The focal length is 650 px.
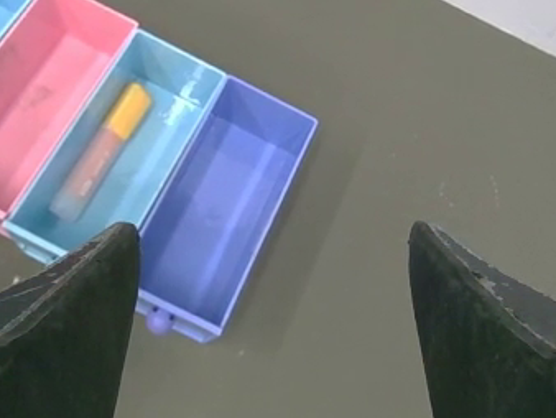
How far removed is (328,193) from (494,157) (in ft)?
0.519

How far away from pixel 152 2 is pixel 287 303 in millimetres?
281

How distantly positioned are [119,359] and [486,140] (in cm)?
49.5

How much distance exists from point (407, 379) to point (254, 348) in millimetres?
118

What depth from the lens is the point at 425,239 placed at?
0.136 metres

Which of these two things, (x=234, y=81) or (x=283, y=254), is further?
(x=283, y=254)

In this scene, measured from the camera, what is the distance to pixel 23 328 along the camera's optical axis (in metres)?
0.088

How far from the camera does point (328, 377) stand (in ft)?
1.594

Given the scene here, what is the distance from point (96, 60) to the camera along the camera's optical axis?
0.520m

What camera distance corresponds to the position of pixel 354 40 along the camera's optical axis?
57.4 centimetres

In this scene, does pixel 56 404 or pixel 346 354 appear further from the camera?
pixel 346 354

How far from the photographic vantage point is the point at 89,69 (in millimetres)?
517

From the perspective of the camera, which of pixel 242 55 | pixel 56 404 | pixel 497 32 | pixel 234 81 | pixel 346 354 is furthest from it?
pixel 497 32

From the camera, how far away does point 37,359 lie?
0.089 meters

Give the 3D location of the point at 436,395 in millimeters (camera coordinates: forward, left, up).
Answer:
(127, -31, -36)

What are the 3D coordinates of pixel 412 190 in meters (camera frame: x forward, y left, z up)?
(0.542, -0.113, 0.017)

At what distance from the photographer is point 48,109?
50.2cm

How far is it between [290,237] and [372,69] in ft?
0.572

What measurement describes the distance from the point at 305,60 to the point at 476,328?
0.483 m

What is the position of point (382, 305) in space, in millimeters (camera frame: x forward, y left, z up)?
(508, -81, -74)

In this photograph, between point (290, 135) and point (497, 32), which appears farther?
point (497, 32)

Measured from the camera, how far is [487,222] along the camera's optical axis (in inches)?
21.45

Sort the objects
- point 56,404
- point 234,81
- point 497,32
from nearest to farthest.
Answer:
point 56,404 < point 234,81 < point 497,32
